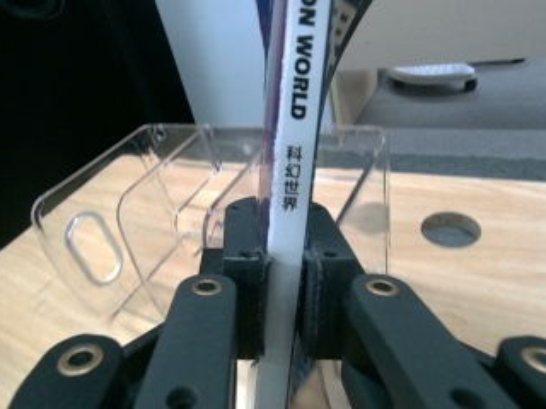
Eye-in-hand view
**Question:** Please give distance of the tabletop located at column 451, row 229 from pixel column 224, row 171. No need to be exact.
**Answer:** approximately 219mm

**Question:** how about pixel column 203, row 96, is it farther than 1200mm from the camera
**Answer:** yep

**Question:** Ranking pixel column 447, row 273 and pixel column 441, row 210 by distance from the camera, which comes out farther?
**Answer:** pixel column 441, row 210

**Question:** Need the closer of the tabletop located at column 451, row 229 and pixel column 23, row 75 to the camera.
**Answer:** the tabletop located at column 451, row 229

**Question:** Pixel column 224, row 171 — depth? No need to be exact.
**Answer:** approximately 347mm

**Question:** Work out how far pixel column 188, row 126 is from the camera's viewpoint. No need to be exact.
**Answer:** approximately 332mm

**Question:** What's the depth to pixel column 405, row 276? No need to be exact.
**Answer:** approximately 328mm

